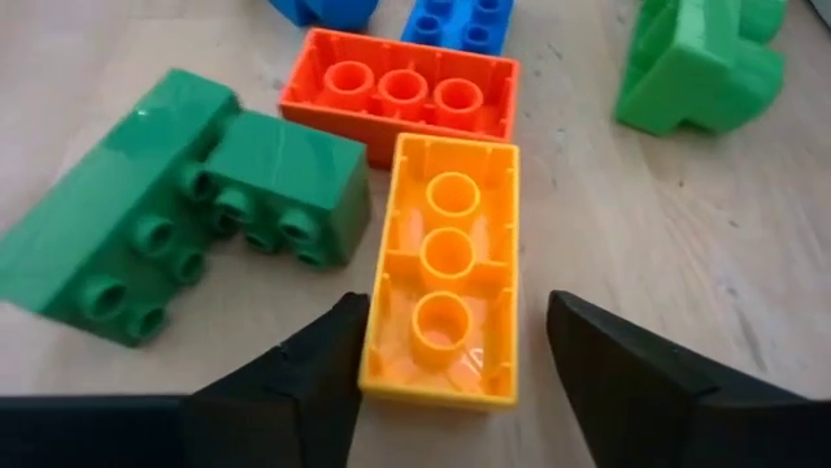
Query: Which way does the blue brick at x=462, y=25 have to go in the picture to reach the small green brick at x=287, y=169? Up or down?
[A] up [B] down
Result: B
Query: is a 80 millimetres opening between the fingers wide enough for the small green brick at x=287, y=169?
[A] Yes [B] No
Result: A
Query: right or left: where does the blue brick at x=462, y=25 have to go to get to the small green brick at x=287, y=169?
[A] right [B] left
Result: B
Query: Down or up in the picture: which way must the orange brick at x=373, y=89 go to end up at the small green brick at x=287, y=169?
[A] down [B] up
Result: A
